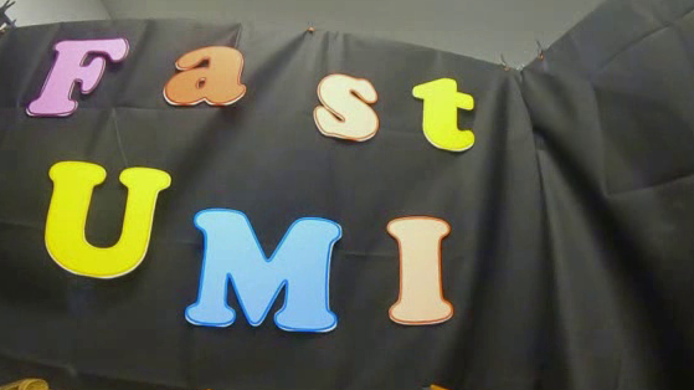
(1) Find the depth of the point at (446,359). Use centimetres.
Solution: 90.0 cm
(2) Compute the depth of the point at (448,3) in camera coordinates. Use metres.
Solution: 2.175 m
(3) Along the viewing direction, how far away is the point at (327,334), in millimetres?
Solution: 879 mm
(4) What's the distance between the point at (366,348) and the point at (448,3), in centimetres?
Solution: 227.3 cm
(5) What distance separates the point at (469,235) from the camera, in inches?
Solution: 40.8 in
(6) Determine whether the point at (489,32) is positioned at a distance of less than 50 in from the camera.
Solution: no
